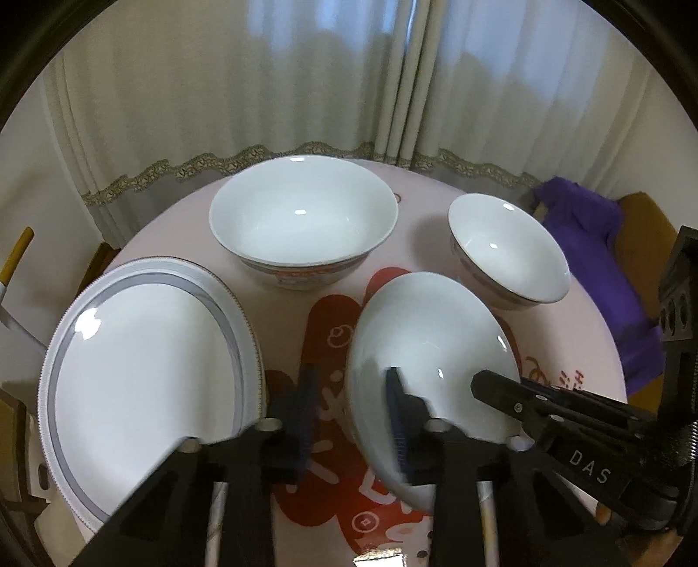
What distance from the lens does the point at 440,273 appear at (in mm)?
265

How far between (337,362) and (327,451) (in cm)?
6.9

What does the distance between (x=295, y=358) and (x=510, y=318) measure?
21.3 cm

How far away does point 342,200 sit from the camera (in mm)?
298

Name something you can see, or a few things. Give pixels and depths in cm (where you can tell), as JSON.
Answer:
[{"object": "purple cloth", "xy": [602, 262]}, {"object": "smaller bowl", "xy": [511, 249], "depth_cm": 30.1}, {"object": "shallow white dish", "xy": [428, 345], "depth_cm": 16.4}, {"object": "large white bowl", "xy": [303, 223], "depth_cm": 28.9}, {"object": "table", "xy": [332, 332], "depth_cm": 22.3}, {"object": "grey band", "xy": [234, 352]}]

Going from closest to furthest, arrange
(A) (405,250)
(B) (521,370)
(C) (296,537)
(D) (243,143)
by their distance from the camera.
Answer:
(C) (296,537), (B) (521,370), (A) (405,250), (D) (243,143)

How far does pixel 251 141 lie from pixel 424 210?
28.37 inches

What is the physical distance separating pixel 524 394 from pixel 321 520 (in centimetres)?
15.2

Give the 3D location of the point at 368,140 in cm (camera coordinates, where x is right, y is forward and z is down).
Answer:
(9.0, 80.4, -58.0)

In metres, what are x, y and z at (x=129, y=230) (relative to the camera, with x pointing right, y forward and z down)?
(-0.935, 0.893, -0.353)

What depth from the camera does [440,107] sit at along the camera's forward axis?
0.660 m

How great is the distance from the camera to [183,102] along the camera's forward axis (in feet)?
1.788

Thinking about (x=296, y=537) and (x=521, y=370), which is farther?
(x=521, y=370)

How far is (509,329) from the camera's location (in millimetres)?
237

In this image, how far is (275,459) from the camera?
67mm

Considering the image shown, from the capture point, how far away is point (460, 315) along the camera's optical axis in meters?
0.168

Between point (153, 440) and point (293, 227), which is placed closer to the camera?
point (153, 440)

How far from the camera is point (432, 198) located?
339mm
